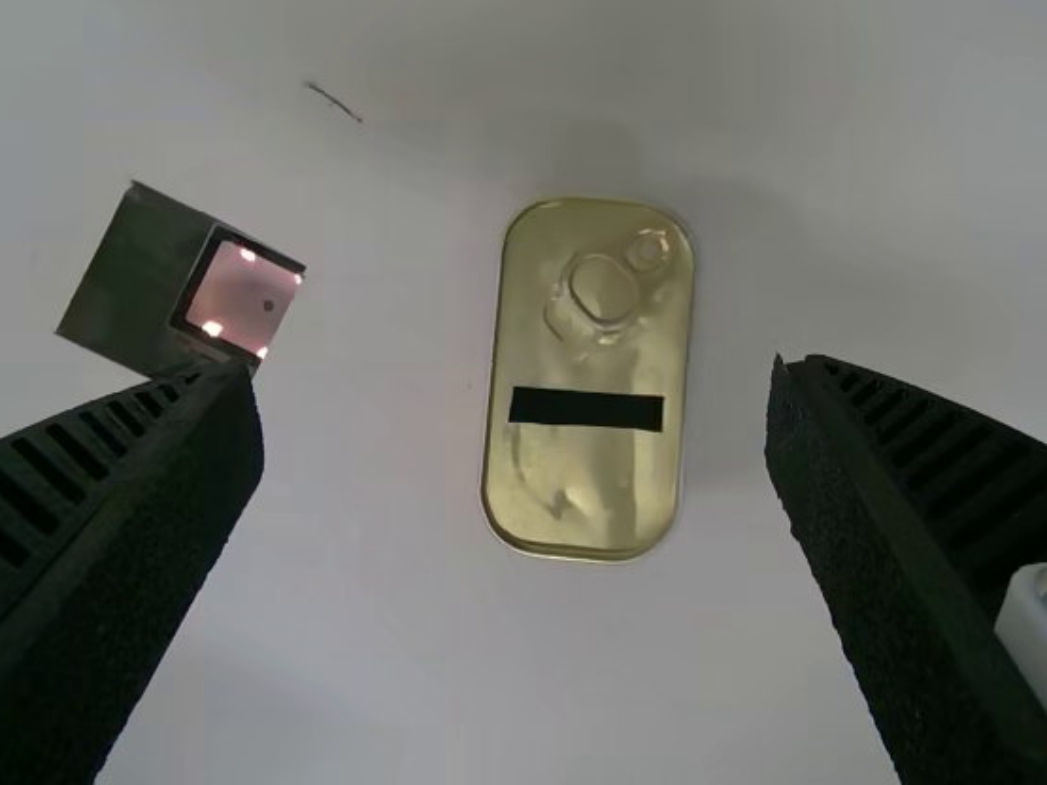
> I'm curious how wide the tin is.
approximately 68 mm
> Sanity check: how long is the tin really?
approximately 127 mm
> Please compute the straight-line distance between the scanner at pixel (238, 295) and the tin at pixel (589, 476).
approximately 141 mm
